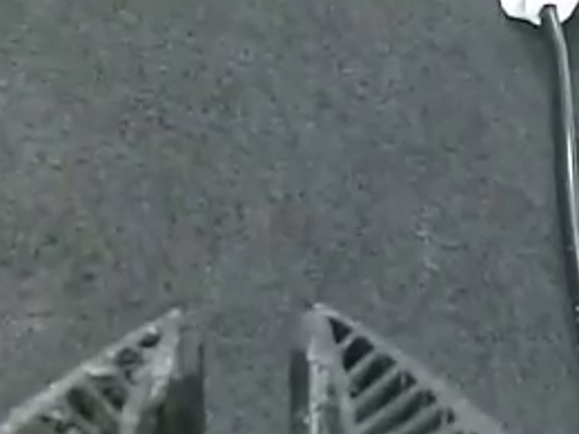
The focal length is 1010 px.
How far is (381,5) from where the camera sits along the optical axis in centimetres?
25.0

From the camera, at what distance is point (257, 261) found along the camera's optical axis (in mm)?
207

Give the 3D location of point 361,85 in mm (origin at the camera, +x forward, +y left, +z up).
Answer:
(236, -17, 31)

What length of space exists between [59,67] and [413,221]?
0.085 meters

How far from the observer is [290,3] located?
0.802 feet

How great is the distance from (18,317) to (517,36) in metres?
0.141

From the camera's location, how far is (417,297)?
21.0cm

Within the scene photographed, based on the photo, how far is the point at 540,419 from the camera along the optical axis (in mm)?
202

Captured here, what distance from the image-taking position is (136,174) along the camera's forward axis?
21.2cm

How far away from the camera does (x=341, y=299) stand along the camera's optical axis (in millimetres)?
207

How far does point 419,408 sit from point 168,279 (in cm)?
9.5

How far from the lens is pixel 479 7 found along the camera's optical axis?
0.256 metres

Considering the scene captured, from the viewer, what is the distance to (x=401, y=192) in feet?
0.730

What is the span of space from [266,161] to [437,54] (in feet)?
0.184

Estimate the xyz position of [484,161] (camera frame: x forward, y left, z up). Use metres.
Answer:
(0.231, -0.045, 0.013)

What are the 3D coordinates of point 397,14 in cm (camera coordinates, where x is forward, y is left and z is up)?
(24.9, -2.7, 5.0)

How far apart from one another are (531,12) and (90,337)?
139mm

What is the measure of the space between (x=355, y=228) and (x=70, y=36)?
0.078m
